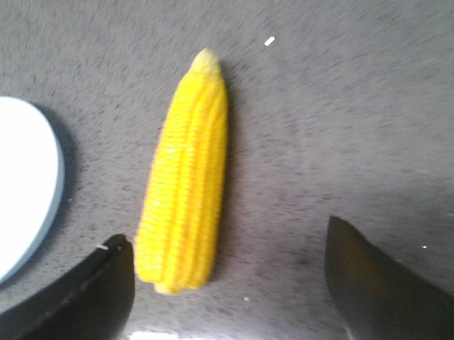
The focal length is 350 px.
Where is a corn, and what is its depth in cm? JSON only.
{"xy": [177, 233], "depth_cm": 21.4}
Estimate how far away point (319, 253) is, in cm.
23.2
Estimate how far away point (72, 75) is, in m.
0.35
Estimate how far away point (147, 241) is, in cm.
21.5
